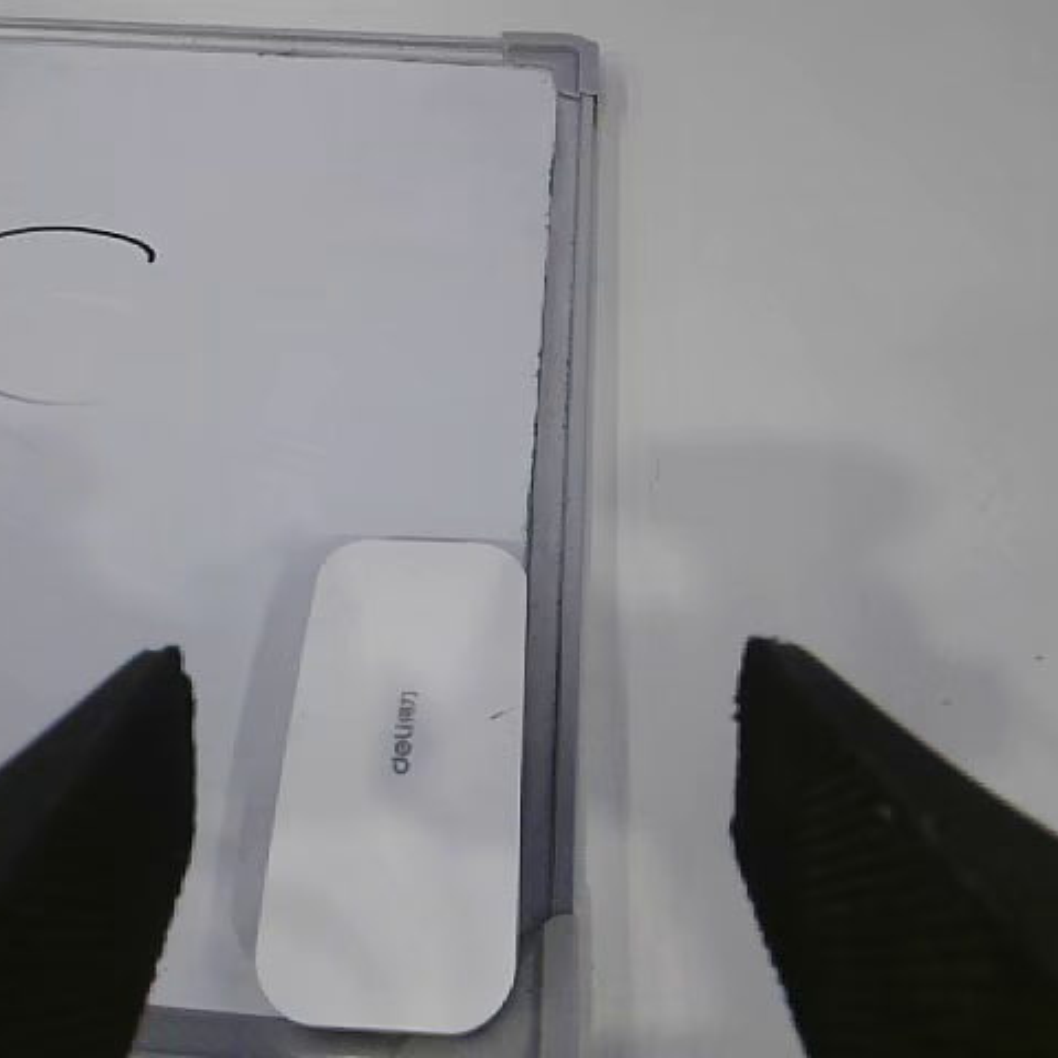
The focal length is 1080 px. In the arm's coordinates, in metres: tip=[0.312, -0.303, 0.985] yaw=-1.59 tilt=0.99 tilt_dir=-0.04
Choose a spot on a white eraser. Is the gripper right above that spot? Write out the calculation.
White eraser: at (397, 781)
Where the gripper would land: (431, 957)
Gap right in the image ≈ -0.009 m
Gap up in the image ≈ 0.041 m
Image right, in the arm's axes = (cos(yaw), sin(yaw)) = (cos(-1.59), sin(-1.59)) = (-0.019, -1.000)
Image up, in the arm's axes = (-sin(yaw), cos(yaw)) = (1.000, -0.019)
Move = gap right · image right + gap up · image up = -0.009 · (-0.019, -1.000) + 0.041 · (1.000, -0.019) = (0.041, 0.008) m
New position = tip + move = (0.312, -0.303) + (0.041, 0.008) = (0.353, -0.295) m
Length of the move = √(0.041² + 0.008²) = 0.042 m
Lined up (within 0.02 m)? 0.042 ≥ 0.02, so no
